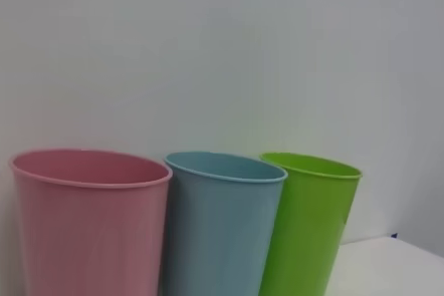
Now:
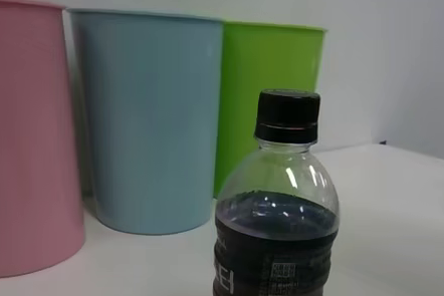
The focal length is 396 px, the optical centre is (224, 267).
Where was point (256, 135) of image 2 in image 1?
out of view
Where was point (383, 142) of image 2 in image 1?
[394, 235]
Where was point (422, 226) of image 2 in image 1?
out of view
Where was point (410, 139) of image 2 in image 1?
[419, 233]
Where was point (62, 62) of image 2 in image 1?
[165, 213]
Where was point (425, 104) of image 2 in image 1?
[434, 205]
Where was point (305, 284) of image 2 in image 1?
out of view
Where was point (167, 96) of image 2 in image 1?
[237, 235]
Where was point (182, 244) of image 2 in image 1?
out of view
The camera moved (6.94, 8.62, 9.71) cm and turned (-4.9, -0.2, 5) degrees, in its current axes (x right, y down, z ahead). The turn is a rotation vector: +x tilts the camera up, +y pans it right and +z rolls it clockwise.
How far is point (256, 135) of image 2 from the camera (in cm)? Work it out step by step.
In image 1: out of view, so can't triangulate
Estimated depth ~ 20.1 cm
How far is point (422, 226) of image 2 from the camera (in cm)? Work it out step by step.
In image 1: out of view, so can't triangulate
Estimated depth ~ 51.6 cm
